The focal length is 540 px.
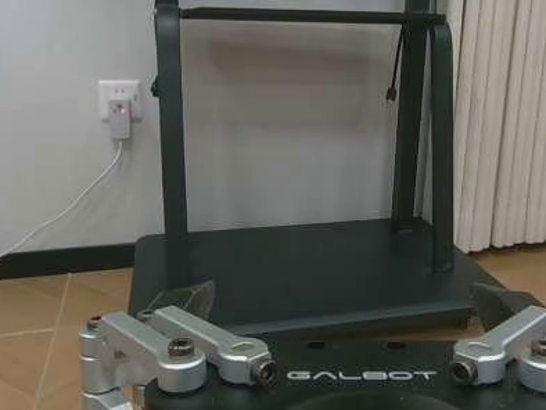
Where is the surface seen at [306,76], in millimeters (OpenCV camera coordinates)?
(80, -298, 1242)

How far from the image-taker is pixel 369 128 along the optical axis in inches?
51.97

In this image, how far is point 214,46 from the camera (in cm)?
117.5

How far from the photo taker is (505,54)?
46.12 inches

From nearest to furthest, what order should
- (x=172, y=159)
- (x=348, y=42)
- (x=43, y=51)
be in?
1. (x=172, y=159)
2. (x=43, y=51)
3. (x=348, y=42)

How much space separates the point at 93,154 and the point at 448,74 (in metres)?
0.763

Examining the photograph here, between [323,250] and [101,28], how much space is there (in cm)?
65.4

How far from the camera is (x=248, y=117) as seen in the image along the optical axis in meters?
1.245

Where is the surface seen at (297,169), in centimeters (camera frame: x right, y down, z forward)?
(6.0, -8.7, 131.4)

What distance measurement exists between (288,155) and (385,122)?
258 millimetres

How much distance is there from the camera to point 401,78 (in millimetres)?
1168

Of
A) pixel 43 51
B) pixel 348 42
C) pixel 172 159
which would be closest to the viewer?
pixel 172 159

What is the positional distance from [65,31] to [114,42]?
94 mm

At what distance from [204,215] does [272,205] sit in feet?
0.538

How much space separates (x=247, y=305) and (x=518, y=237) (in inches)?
30.02

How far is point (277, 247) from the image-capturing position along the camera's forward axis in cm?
119.7

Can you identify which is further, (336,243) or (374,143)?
(374,143)

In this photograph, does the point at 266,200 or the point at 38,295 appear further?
the point at 266,200

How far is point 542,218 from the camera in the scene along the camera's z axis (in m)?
1.332

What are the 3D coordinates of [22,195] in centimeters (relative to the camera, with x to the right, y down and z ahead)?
(-53.0, -2.1, 119.7)

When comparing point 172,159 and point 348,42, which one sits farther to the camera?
point 348,42

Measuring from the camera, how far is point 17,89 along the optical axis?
3.684ft

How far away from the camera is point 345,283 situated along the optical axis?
104.7 centimetres
